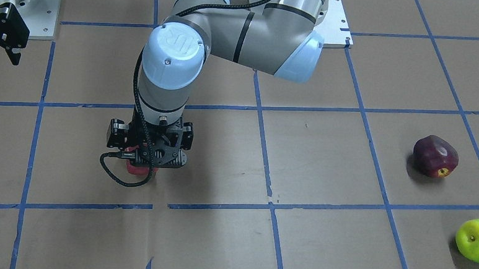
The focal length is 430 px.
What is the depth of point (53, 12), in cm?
108.8
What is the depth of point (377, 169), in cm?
91.4
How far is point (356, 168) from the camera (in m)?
0.916
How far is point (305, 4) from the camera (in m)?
0.580
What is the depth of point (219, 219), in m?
0.842
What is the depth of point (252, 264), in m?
0.804
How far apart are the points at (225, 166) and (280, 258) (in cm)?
21.5
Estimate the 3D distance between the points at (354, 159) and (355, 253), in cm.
20.9
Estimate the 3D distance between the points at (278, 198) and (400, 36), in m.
0.587
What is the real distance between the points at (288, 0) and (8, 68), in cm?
69.1
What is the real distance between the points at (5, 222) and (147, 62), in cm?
48.6
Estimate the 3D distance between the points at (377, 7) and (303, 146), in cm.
50.6
